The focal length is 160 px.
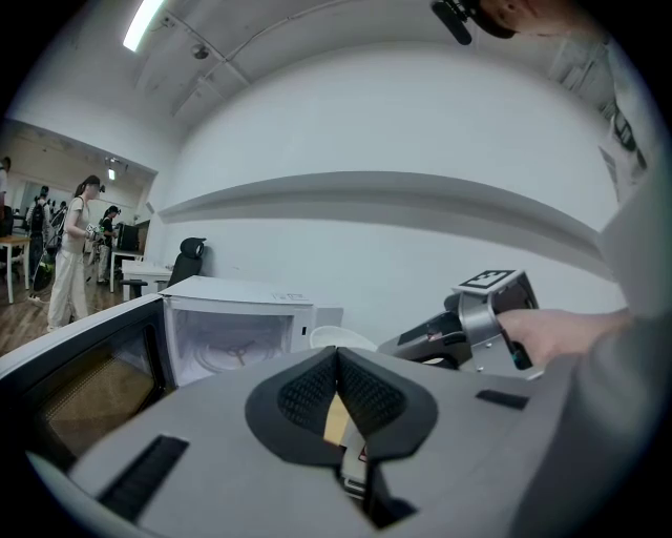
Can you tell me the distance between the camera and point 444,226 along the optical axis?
1.963ft

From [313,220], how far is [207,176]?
113.1cm

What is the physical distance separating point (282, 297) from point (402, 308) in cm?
49.7

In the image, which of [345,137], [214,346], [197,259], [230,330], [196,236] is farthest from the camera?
[196,236]

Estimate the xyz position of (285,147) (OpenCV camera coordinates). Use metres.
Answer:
(-0.275, -0.657, 0.711)

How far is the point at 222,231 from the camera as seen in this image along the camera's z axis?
110.3 cm

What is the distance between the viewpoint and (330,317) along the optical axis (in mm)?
407

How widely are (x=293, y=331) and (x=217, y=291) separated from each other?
22.5 centimetres

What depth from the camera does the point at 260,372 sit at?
7.0 cm

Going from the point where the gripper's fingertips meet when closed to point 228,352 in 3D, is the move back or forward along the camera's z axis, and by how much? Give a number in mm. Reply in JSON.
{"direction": "forward", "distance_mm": 304}

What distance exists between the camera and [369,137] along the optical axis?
1.832ft

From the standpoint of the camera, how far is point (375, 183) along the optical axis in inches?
24.97

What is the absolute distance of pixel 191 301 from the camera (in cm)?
26.6

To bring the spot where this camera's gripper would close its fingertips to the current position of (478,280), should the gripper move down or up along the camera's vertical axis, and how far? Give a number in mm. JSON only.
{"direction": "up", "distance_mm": 41}

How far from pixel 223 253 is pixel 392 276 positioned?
1.202 meters

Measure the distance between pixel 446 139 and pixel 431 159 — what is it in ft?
0.455

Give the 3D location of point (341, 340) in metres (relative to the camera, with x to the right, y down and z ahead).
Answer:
(0.008, 0.104, 0.217)

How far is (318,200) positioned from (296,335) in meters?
0.689

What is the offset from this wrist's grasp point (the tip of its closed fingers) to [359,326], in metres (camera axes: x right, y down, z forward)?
(0.100, 0.211, 0.592)

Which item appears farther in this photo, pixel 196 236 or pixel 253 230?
pixel 196 236

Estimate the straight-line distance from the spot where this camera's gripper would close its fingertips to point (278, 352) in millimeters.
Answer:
472

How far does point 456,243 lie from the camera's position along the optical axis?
0.579 metres

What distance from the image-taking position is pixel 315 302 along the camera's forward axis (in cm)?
43.6

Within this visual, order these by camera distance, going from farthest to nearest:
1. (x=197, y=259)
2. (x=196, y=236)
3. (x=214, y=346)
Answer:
1. (x=196, y=236)
2. (x=197, y=259)
3. (x=214, y=346)

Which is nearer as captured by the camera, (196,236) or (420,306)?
(420,306)

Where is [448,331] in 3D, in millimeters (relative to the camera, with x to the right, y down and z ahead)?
(110, 61, 130)

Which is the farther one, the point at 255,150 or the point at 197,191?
the point at 197,191
